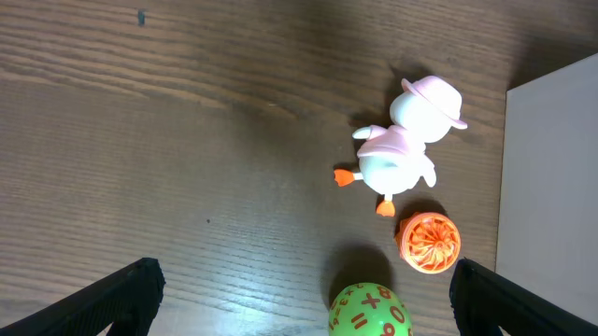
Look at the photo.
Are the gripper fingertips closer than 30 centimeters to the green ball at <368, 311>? Yep
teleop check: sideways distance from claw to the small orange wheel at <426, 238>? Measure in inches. Something like 4.2 inches right.
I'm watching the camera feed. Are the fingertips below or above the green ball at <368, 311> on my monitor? The fingertips appear above the green ball at <368, 311> in the picture.
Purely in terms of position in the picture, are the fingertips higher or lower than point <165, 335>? The fingertips are higher in the picture.
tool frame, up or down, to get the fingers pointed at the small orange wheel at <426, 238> It's down in the gripper's frame.
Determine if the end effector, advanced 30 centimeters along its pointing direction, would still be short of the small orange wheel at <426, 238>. Nope
